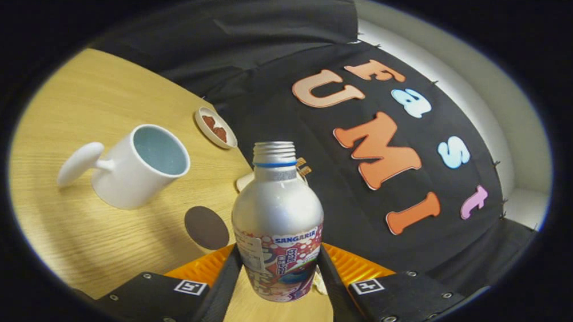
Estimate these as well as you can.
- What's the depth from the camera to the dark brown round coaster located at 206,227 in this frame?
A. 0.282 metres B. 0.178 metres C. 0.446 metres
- A. 0.282 metres
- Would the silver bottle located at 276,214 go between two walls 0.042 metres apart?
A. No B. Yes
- A. No
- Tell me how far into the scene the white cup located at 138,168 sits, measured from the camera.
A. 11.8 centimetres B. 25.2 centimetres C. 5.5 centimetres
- A. 11.8 centimetres
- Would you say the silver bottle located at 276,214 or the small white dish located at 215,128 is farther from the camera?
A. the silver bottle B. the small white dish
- B. the small white dish
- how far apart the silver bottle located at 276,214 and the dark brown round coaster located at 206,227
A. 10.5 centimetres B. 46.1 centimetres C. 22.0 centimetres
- C. 22.0 centimetres
